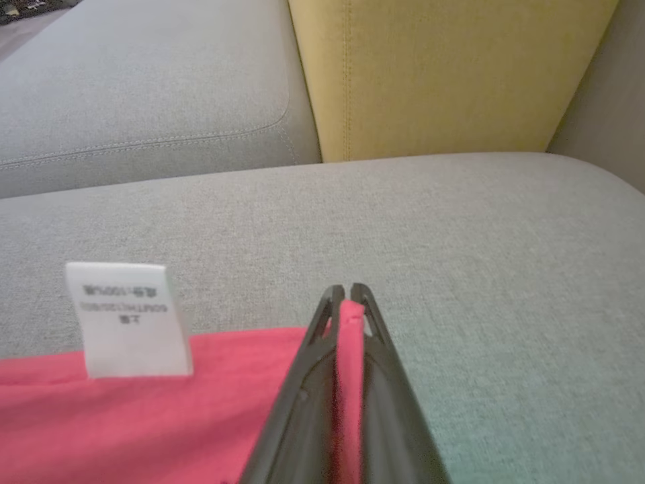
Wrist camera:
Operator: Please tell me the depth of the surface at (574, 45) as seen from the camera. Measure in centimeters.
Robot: About 33.7 centimeters from the camera.
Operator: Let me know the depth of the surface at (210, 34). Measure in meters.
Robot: It's roughly 0.602 meters from the lens.
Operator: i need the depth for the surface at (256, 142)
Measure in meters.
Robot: Its depth is about 0.446 meters.
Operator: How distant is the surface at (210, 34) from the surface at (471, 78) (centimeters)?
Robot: I'd say 46.7 centimeters.
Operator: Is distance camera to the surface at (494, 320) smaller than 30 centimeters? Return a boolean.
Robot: true
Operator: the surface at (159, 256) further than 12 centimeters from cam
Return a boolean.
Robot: true
